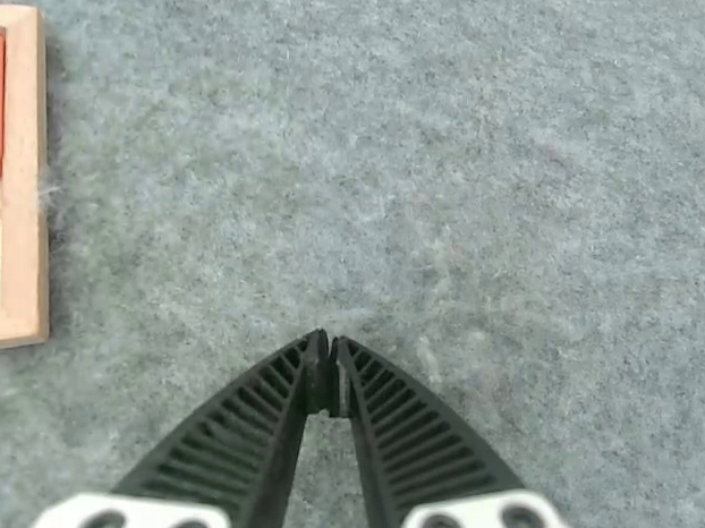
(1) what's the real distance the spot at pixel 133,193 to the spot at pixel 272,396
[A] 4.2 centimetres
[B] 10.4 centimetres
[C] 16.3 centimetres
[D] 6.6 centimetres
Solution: [B] 10.4 centimetres
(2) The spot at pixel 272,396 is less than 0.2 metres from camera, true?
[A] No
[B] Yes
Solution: [B] Yes
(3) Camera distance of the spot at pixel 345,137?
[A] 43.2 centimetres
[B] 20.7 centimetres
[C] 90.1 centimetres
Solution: [B] 20.7 centimetres
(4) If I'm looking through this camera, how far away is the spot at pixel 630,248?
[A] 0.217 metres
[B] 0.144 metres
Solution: [A] 0.217 metres
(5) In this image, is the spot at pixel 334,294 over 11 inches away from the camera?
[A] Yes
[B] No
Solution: [B] No
